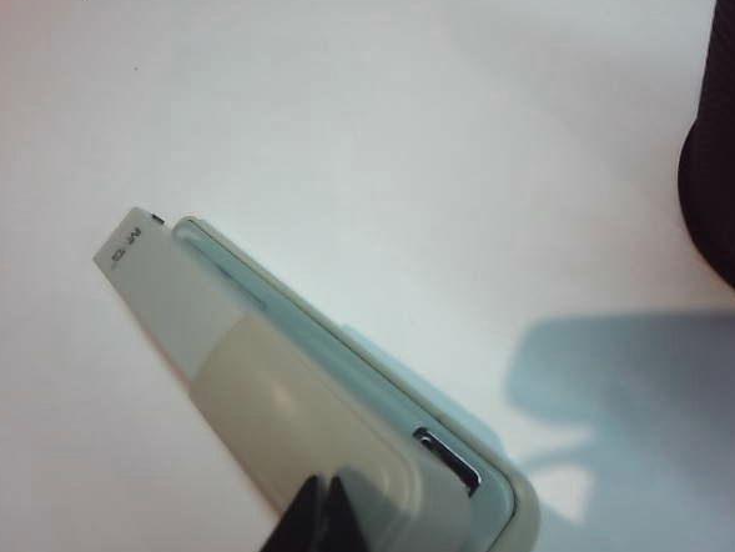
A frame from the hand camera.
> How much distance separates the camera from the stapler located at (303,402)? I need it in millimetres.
115 mm
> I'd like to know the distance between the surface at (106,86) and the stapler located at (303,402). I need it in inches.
9.0 in
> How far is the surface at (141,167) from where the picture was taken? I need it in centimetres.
24.5 cm
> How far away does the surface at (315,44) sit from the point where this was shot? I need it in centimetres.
22.8 cm
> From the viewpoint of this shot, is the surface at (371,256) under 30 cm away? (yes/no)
yes
